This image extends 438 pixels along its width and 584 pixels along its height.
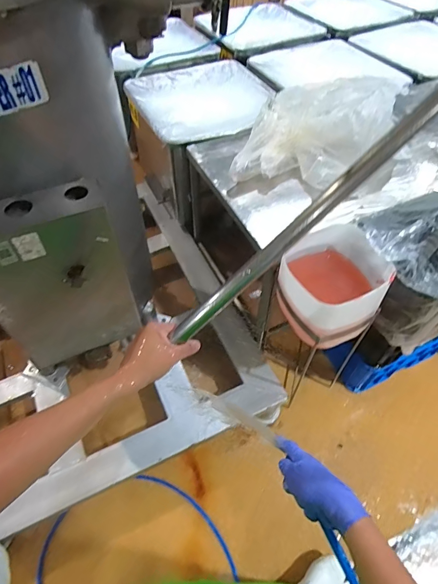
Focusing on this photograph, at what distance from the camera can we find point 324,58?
204.6cm

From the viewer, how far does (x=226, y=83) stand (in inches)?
76.27

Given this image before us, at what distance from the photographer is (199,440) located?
134.9cm

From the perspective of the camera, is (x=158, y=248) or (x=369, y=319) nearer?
(x=369, y=319)

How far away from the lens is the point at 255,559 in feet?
4.29

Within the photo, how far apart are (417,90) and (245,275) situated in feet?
6.38

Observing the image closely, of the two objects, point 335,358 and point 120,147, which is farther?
point 335,358

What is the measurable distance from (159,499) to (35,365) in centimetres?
72.3

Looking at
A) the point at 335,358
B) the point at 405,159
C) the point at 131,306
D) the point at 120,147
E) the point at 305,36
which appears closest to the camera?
the point at 120,147

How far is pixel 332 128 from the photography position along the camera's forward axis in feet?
4.36

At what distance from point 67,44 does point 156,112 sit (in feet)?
3.48

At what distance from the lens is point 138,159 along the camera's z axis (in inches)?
91.91

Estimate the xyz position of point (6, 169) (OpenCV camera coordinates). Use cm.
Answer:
(-48.9, -28.1, 85.0)

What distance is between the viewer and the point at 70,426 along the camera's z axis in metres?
0.45

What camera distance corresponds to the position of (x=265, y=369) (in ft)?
4.95

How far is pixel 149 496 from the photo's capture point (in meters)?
1.39

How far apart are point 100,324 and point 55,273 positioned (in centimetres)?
27.3

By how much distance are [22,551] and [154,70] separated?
2181mm

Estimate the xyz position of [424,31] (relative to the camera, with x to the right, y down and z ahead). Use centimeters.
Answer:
(121.1, -154.0, 218.1)

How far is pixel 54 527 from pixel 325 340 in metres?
1.15

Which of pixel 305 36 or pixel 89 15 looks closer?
pixel 89 15

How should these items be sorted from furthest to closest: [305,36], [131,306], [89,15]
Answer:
[305,36] > [131,306] > [89,15]

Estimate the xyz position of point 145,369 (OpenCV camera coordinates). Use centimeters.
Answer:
(-9.8, 10.3, 49.2)
